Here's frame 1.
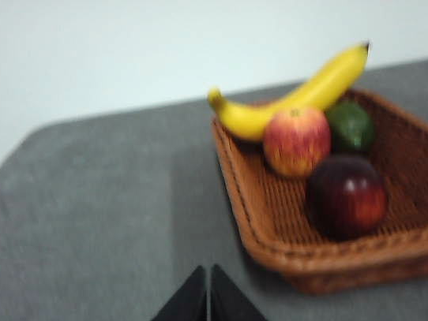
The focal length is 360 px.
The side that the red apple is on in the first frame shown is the right.
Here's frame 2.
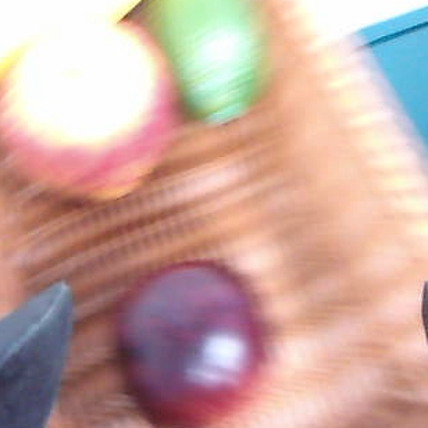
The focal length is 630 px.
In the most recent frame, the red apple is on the left.
